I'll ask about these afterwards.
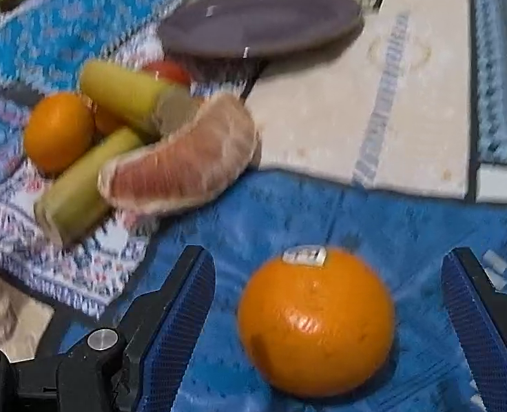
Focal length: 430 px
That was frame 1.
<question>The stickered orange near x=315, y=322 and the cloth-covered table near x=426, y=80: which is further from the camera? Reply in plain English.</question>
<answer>the cloth-covered table</answer>
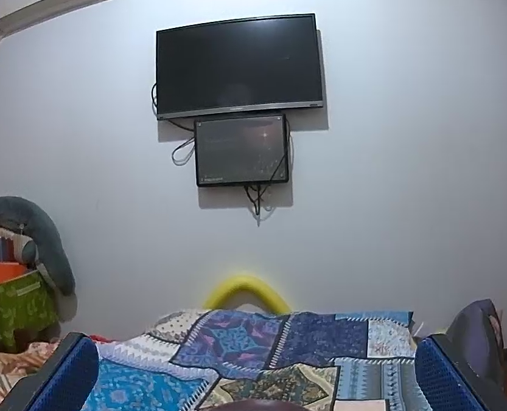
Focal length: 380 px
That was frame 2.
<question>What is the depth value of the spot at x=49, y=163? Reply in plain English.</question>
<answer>Approximately 68.5 in.</answer>
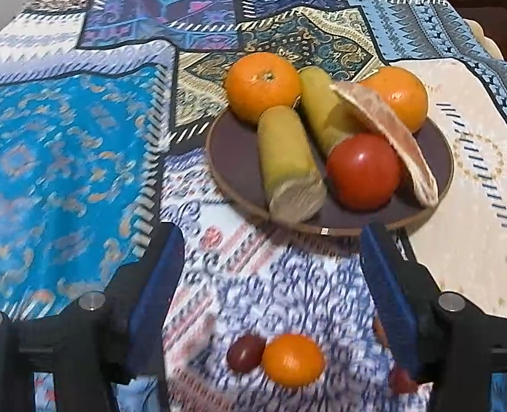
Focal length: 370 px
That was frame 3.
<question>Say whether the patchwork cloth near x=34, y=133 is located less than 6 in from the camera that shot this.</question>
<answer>no</answer>
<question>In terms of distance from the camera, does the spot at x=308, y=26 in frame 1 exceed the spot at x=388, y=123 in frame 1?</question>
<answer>yes</answer>
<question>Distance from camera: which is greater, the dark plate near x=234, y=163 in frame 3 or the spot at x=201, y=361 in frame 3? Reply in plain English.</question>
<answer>It would be the dark plate near x=234, y=163 in frame 3.</answer>
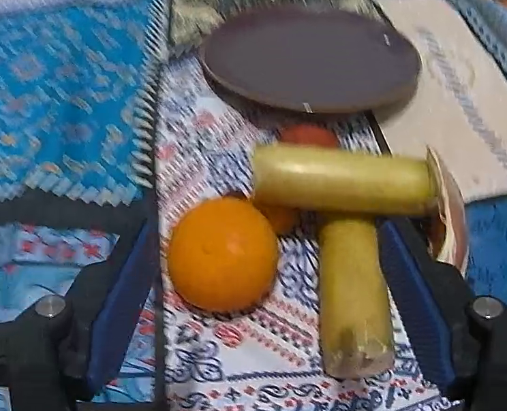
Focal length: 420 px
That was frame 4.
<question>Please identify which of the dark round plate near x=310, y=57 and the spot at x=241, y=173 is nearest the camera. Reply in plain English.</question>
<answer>The spot at x=241, y=173 sits closer.</answer>
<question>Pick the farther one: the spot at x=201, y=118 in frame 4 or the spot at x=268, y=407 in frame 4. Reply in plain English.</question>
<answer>The spot at x=201, y=118 in frame 4 lies farther out.</answer>
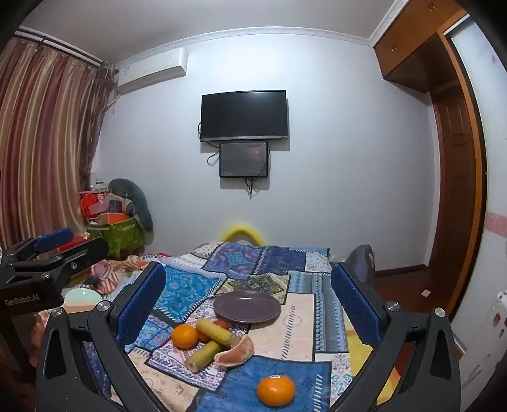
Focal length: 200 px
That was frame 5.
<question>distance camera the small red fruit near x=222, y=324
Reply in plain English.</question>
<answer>The depth is 16.2 in.</answer>
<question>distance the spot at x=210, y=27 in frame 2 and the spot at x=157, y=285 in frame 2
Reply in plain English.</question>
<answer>Estimated: 47.7 in.</answer>
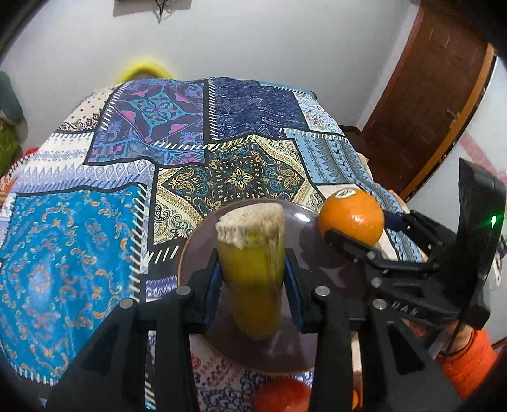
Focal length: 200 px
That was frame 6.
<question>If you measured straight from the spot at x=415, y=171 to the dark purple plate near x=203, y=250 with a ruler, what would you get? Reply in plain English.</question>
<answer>That's roughly 76.9 in.</answer>
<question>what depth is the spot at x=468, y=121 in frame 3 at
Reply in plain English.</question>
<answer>Maybe 11.9 in.</answer>
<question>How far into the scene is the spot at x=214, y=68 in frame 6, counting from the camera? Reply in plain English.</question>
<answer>I'd estimate 36.4 in.</answer>
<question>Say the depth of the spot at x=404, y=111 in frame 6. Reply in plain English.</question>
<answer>The spot at x=404, y=111 in frame 6 sits about 50.6 in away.</answer>
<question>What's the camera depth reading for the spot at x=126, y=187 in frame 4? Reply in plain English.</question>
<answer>Approximately 11.3 in.</answer>
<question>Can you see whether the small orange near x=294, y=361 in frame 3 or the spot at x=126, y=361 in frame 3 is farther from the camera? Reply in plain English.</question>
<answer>The small orange near x=294, y=361 in frame 3 sits farther back.</answer>
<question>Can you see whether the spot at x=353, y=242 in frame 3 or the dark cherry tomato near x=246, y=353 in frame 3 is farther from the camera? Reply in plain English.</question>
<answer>The spot at x=353, y=242 in frame 3 is the more distant one.</answer>
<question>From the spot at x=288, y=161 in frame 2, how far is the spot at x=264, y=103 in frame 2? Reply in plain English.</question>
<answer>Just about 10.6 in.</answer>
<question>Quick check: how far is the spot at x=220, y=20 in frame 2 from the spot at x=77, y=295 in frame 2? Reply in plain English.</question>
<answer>Around 59.2 in, point to point.</answer>
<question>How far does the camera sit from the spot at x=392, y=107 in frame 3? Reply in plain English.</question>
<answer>Estimated at 10.3 in.</answer>
